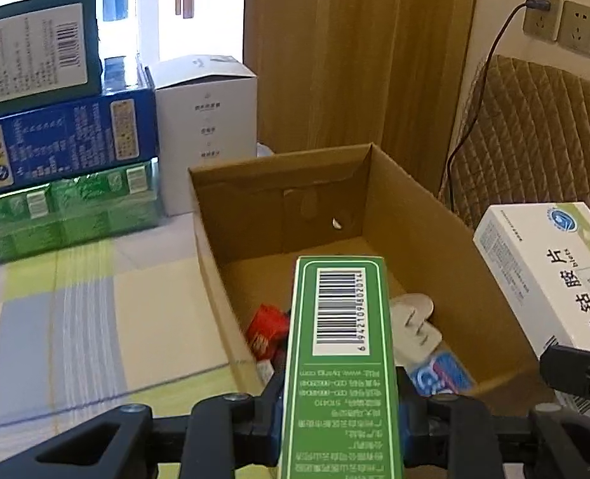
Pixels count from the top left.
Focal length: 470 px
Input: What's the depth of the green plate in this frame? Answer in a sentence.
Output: There isn't a green plate in this view.
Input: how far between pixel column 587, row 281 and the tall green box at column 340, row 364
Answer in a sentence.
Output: It's about 5.7 inches.
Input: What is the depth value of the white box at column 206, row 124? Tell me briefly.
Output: Somewhere near 22.5 inches.
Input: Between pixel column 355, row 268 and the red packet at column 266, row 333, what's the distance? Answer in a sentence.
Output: I'd say 10.6 inches.
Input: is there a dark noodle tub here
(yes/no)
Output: No
